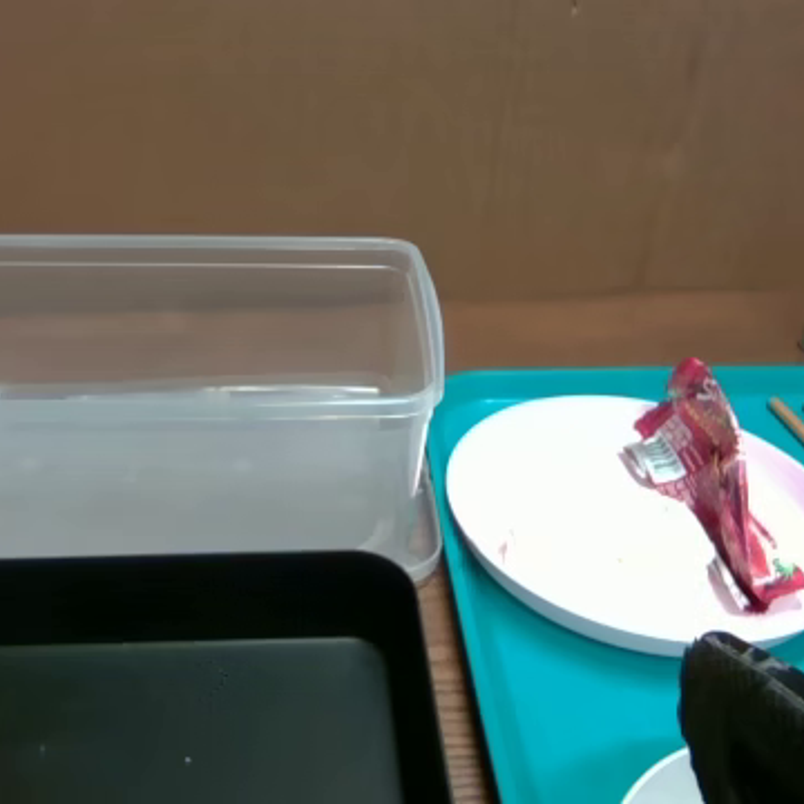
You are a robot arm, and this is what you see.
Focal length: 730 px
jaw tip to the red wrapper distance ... 33 centimetres
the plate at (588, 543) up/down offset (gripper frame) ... 14 centimetres down
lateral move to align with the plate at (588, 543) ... 12 centimetres right
